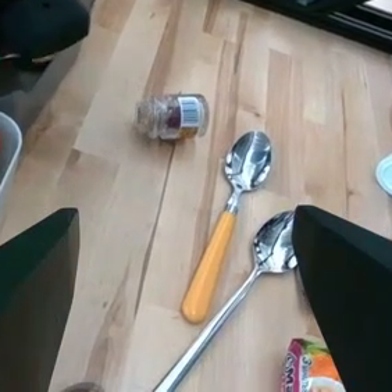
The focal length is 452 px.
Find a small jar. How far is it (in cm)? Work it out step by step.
Position in the image: (170, 113)
Opposite edges: (136, 117), (206, 117)
Apparent size = 206 - 136 = 70 px
Physical size ≈ 6.3 cm
Distance = focal length × physical size / apparent size = 452 × 6.3 / 70 = 40.7 cm
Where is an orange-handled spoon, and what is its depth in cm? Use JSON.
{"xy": [220, 245], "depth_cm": 36.1}
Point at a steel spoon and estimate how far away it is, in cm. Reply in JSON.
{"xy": [260, 253], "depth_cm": 36.2}
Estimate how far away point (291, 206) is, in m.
0.415
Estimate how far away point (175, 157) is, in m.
0.416
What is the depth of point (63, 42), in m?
0.343
